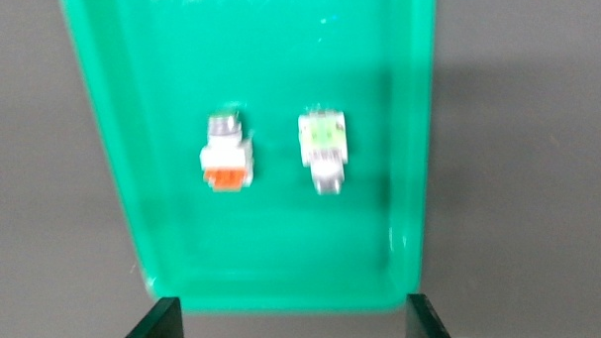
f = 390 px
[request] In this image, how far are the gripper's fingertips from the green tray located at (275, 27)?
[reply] 22 cm
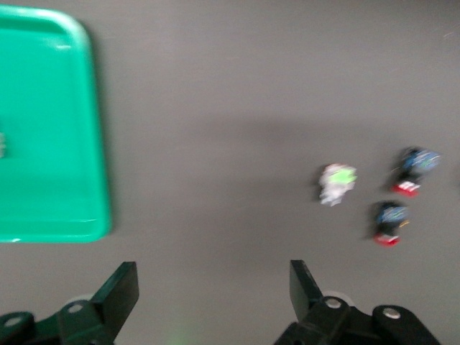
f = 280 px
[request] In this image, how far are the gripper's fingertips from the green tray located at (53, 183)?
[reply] 39 cm
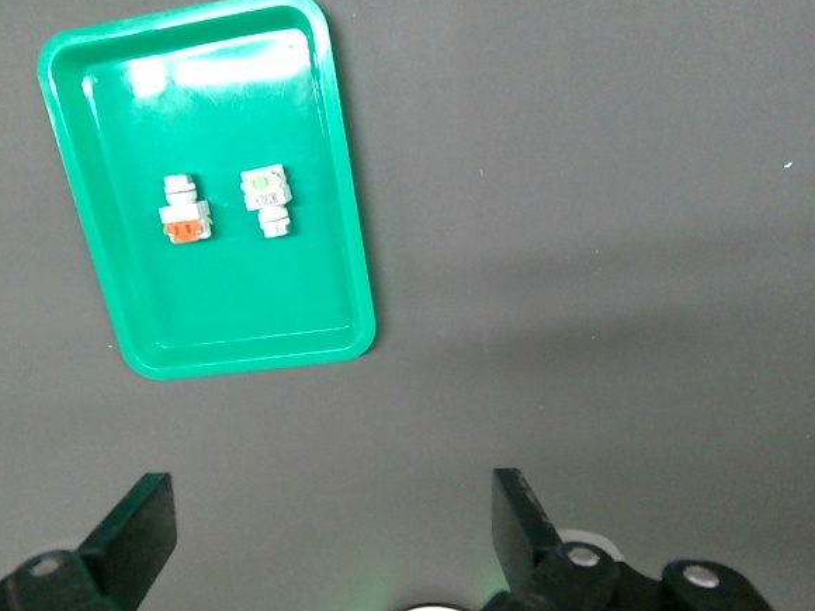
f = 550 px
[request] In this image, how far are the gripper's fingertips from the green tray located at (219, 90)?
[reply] 44 cm
